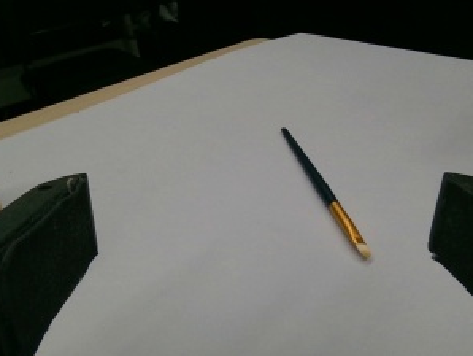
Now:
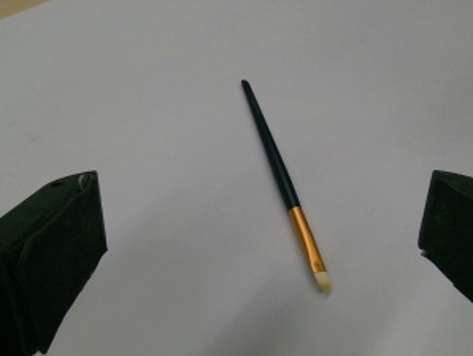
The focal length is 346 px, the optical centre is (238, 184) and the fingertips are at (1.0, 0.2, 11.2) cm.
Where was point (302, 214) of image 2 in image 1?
[340, 206]
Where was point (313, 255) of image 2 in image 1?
[353, 232]
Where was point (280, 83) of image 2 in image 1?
[313, 129]
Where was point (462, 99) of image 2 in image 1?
[470, 131]
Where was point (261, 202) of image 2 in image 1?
[304, 202]
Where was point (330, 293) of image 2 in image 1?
[372, 261]
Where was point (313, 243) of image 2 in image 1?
[352, 225]
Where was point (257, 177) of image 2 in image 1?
[300, 187]
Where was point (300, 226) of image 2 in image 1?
[340, 214]
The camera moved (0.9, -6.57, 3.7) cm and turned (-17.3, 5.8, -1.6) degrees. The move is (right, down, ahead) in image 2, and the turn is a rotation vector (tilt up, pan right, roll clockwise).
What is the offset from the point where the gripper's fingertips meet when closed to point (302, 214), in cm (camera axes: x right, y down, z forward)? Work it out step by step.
Match in image 1: (340, 206)
Lens distortion: small
Corrected for the turn = (340, 206) rotated by (17.3, -5.8, 1.6) degrees = (306, 103)
Shift in y = 103 - 214 = -111 px
Pixels from centre = 103 - 184 = -81 px
Depth = (focal length · move down - pixels from centre · move ahead) / shift = (346 · (-6.57) - (-81) · 3.7) / (-111) = (-2273.22 - (-299.7)) / (-111) = -1973.52 / (-111) = 17.8 cm
Right of the camera = (x - centre x) · depth / focal length = (302 - 238) · 17.8 / 346 = 3.3 cm
Down from the camera = (y - centre y) · depth / focal length = (214 - 184) · 17.8 / 346 = 1.5 cm
From the fingertips = (right, down, depth) - fingertips = (3.3, 1.5, 17.8) - (1.0, 0.2, 11.2) = (2.3, 1.3, 6.6) cm
Between the fingers? no
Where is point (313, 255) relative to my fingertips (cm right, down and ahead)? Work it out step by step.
Match in image 1: (353, 232)
Lens distortion: small
Corrected for the turn = (353, 232) rotated by (17.3, -5.8, 1.6) degrees = (315, 129)
Shift in y = 129 - 255 = -126 px
Pixels from centre = 129 - 184 = -55 px
Depth = (focal length · move down - pixels from centre · move ahead) / shift = (346 · (-6.57) - (-55) · 3.7) / (-126) = (-2273.22 - (-203.5)) / (-126) = -2069.72 / (-126) = 16.4 cm
Right of the camera = (x - centre x) · depth / focal length = (313 - 238) · 16.4 / 346 = 3.6 cm
Down from the camera = (y - centre y) · depth / focal length = (255 - 184) · 16.4 / 346 = 3.4 cm
From the fingertips = (right, down, depth) - fingertips = (3.6, 3.4, 16.4) - (1.0, 0.2, 11.2) = (2.6, 3.2, 5.2) cm
Between the fingers? no
